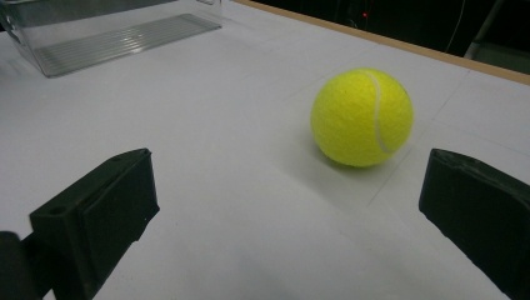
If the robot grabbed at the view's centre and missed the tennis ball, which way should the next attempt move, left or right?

Right

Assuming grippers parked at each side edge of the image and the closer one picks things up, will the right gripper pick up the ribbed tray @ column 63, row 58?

No

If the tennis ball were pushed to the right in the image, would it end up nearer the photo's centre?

No

